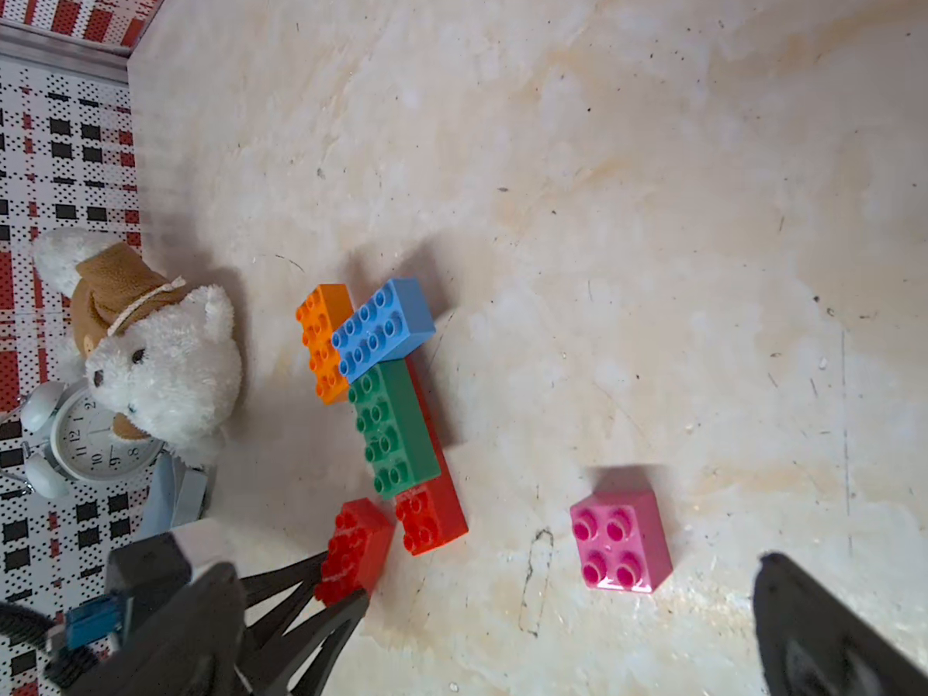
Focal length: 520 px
how much to nudge the hand left or right for the pink square brick at (x=614, y=520)
Roughly is fine. Reply in plain English.
Answer: I'd say 5 cm to the right.
how much to nudge the hand left or right for the green studded oblong brick at (x=382, y=394)
Roughly is fine. Reply in plain English.
Answer: I'd say 6 cm to the left.
What is the depth gap between the gripper fingertips and the pink square brick at (x=614, y=520), along the approach direction only? Roughly is fine. Reply in plain English.
Answer: Close to 9 cm.
